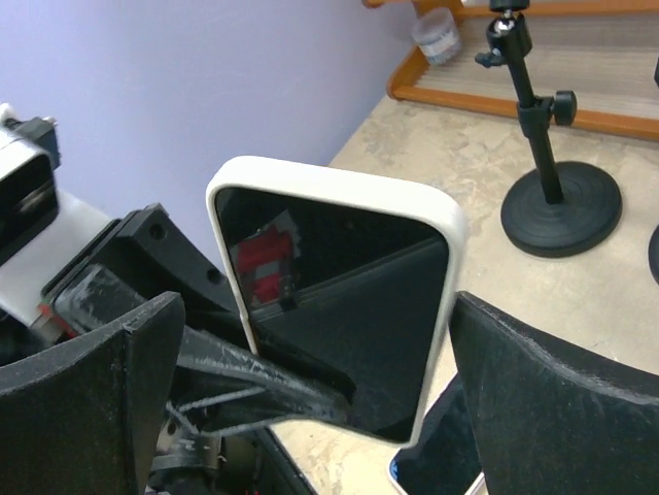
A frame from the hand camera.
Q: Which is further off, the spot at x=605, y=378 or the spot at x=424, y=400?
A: That's the spot at x=424, y=400.
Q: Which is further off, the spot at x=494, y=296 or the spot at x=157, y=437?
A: That's the spot at x=494, y=296.
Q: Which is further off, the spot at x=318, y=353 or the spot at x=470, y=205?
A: That's the spot at x=470, y=205.
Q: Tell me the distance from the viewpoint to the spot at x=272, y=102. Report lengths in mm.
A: About 655 mm.
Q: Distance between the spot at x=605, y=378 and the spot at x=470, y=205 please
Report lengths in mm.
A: Estimated: 478 mm.
